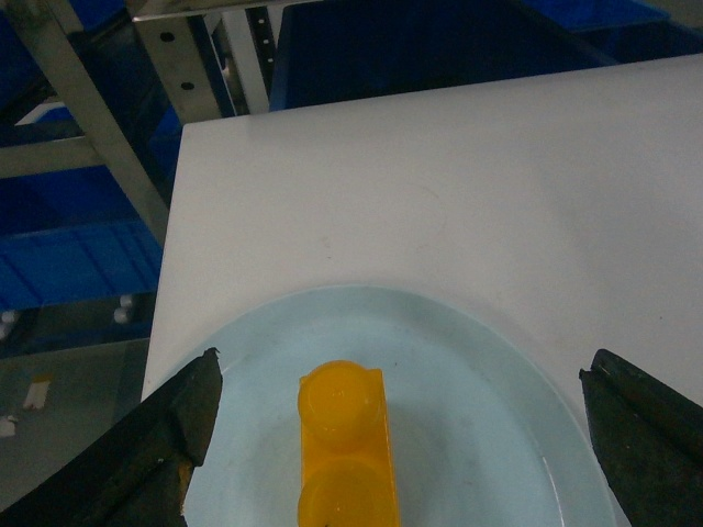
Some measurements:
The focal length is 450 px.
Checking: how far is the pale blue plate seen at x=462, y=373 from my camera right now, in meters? 0.199
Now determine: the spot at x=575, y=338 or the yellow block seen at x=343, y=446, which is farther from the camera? spot at x=575, y=338
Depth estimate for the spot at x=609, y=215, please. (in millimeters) 258
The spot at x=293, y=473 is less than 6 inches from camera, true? No
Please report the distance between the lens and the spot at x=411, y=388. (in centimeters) 19.8
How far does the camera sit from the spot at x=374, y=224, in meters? 0.265
